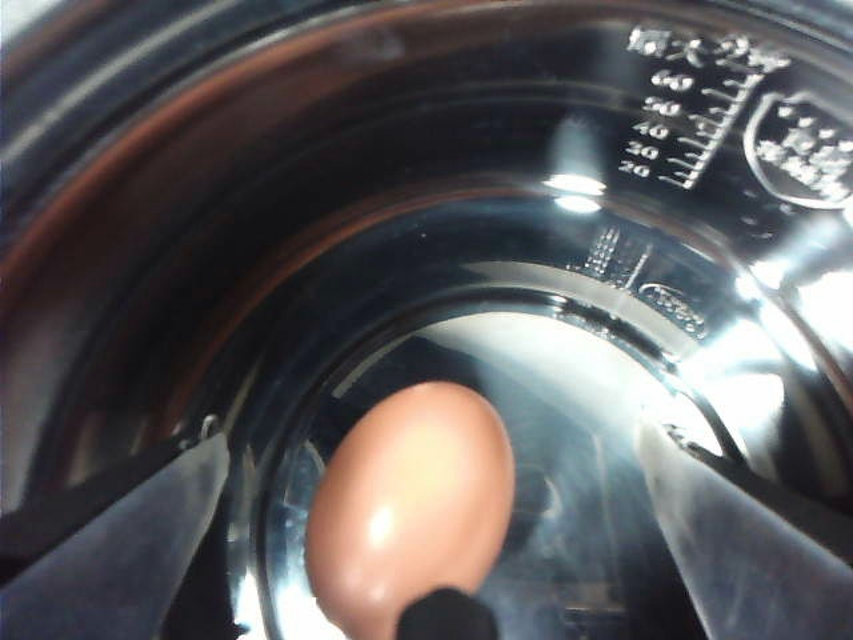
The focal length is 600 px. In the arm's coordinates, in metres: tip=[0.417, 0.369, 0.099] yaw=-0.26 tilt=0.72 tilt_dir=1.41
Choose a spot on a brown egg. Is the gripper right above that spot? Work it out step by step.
Brown egg: pixel (411, 507)
Where the gripper would land: (436, 434)
Offset right in the image ≈ -0.003 m
Offset up in the image ≈ -0.016 m
Image right, in the arm's axes = (cos(yaw), sin(yaw)) = (cos(-0.26), sin(-0.26)) = (0.966, -0.257)
Image up, in the arm's axes = (-sin(yaw), cos(yaw)) = (0.257, 0.966)
Move = offset right · image right + offset up · image up = -0.003 · (0.966, -0.257) + (-0.016) · (0.257, 0.966) = (-0.007, -0.015) m
Goal = tip + move = (0.417, 0.369) + (-0.007, -0.015) = (0.410, 0.354) m
Length of the move = √((-0.007)² + (-0.015)²) = 0.017 m
Lined up (within 0.02 m)? 0.017 < 0.02, so yes
